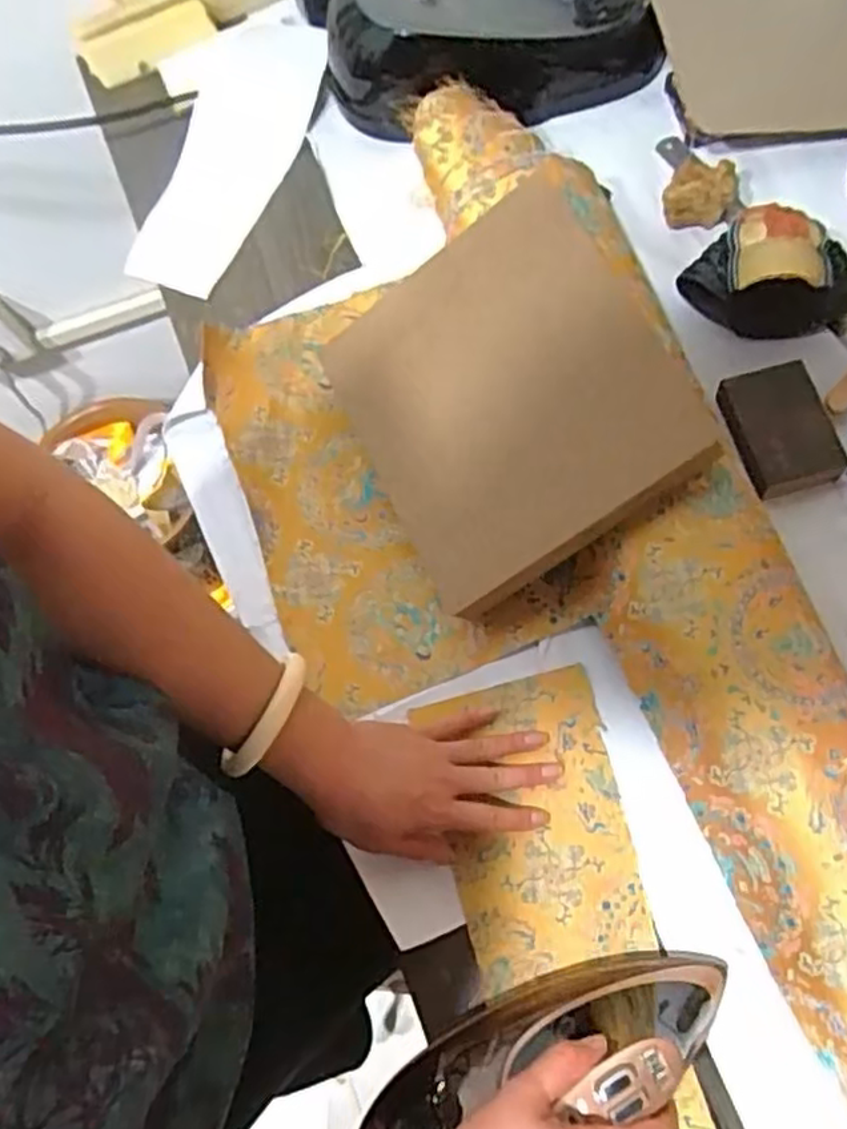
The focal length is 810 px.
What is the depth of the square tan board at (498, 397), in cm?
60.1
